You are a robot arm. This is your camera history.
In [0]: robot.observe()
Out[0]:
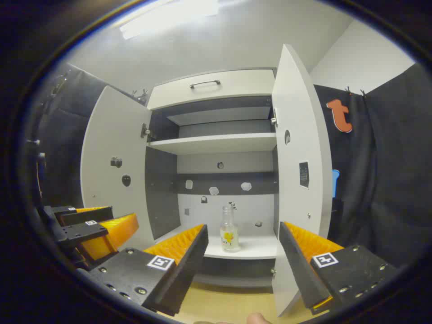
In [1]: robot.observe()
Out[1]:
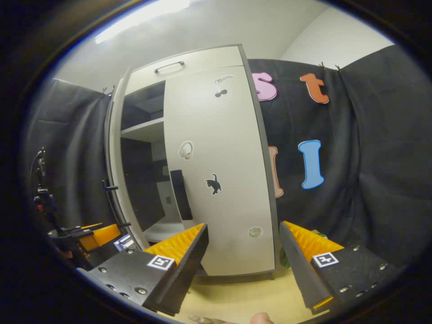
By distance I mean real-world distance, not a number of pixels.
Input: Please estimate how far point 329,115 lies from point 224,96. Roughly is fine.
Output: about 69 cm
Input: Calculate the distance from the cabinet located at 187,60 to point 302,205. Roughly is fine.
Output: about 96 cm
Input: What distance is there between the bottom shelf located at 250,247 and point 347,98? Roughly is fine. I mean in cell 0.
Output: about 117 cm
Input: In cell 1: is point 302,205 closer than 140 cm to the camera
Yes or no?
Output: yes
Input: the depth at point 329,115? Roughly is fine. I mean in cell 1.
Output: about 61 cm
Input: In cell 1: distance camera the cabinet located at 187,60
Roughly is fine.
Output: about 39 cm
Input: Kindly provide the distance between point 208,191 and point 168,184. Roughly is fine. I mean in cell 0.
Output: about 21 cm
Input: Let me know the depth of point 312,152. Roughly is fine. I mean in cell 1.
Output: about 64 cm
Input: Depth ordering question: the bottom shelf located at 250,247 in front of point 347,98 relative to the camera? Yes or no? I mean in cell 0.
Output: yes
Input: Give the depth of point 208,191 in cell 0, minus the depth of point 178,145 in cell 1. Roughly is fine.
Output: 35 cm
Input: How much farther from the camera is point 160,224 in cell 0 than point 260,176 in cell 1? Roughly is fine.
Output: 18 cm
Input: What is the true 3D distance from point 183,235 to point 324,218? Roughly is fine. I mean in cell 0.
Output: about 16 cm
